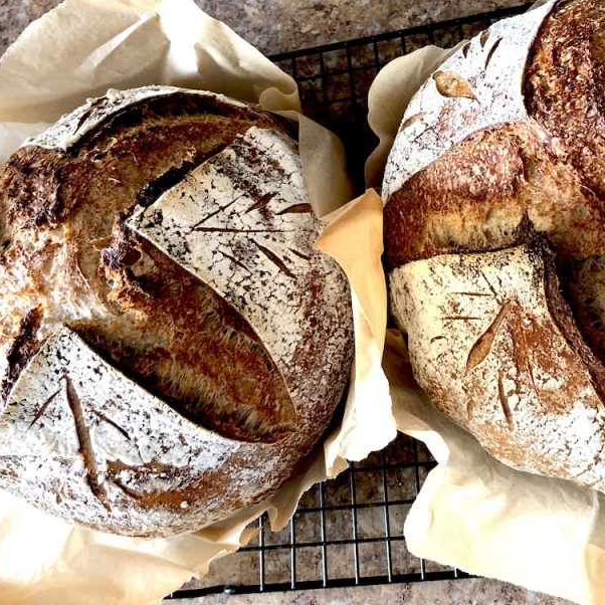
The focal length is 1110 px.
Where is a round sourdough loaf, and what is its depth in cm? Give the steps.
Location: (145, 316)
Opposite edges: (98, 526), (191, 90)
Size in the image = sqrt((191 - 98)^2 + (526 - 90)^2) = 446 px
Real size: about 18.6 cm
Distance = focal length * real size / size in the image = 1110 * 18.6 / 446 = 46.3 cm
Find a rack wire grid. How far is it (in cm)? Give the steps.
Location: (394, 473)
Opposite edges: (337, 46), (435, 576)
Size in the image = sqrt((435 - 337)^2 + (576 - 46)^2) = 539 px
Real size: about 26.9 cm
Distance = focal length * real size / size in the image = 1110 * 26.9 / 539 = 55.4 cm
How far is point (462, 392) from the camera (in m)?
0.459
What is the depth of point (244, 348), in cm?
46.3
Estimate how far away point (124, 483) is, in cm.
46.3
